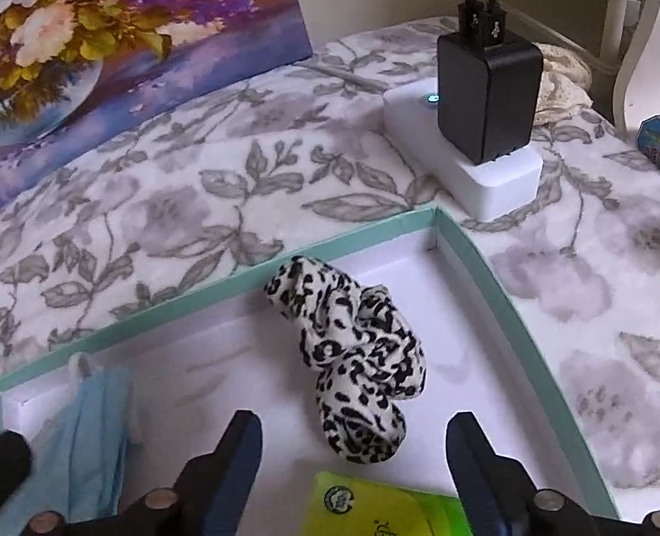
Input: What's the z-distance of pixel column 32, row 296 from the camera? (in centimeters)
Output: 27.3 cm
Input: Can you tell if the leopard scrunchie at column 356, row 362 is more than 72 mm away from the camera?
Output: Yes
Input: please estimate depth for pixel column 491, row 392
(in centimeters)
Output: 16.7 cm
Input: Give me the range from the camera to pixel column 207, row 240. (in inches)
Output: 10.2 in
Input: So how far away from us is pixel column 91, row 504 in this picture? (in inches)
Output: 5.1 in
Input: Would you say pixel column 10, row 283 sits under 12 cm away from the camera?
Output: No
